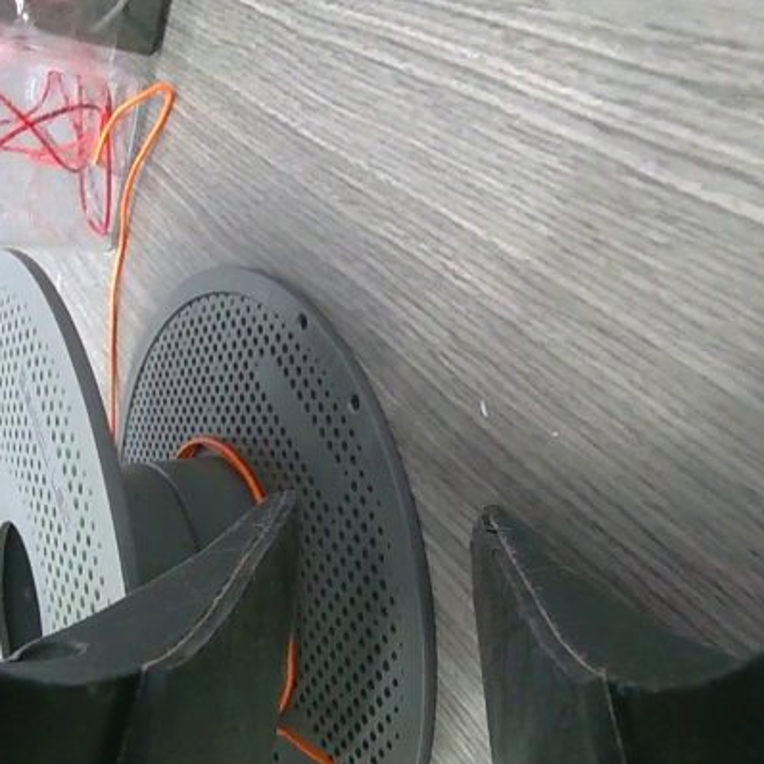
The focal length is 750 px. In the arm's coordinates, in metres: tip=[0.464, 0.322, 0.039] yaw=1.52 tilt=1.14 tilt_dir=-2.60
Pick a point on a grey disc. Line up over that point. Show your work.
Grey disc: at (242, 365)
Going straight down, the gripper lands at: (452, 510)
Error right in the picture ~ -0.088 m
Error up in the picture ~ 0.035 m
Picture right, in the arm's axes = (cos(yaw), sin(yaw)) = (cos(1.52), sin(1.52)) = (0.051, 0.999)
Picture up, in the arm's axes = (-sin(yaw), cos(yaw)) = (-0.999, 0.051)
Move = error right * picture right + error up * picture up = -0.088 * (0.051, 0.999) + 0.035 * (-0.999, 0.051) = (-0.039, -0.086) m
Goal = tip + move = (0.464, 0.322) + (-0.039, -0.086) = (0.425, 0.236) m
Length of the move = sqrt((-0.039)**2 + (-0.086)**2) = 0.094 m
Lined up before moving (within 0.02 m)? 0.094 >= 0.02, so no
